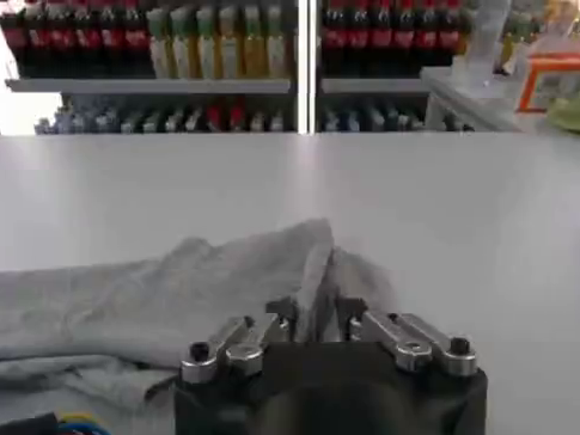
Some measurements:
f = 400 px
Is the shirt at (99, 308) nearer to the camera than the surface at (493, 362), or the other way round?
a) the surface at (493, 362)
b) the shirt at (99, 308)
a
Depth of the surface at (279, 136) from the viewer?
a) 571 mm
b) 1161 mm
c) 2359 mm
a
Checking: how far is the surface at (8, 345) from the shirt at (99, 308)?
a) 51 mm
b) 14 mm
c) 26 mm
a
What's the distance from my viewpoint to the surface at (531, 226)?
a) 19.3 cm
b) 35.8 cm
b
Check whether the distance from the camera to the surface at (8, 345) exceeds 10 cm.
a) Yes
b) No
a
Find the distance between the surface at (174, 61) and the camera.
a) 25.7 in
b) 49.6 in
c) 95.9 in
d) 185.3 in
b
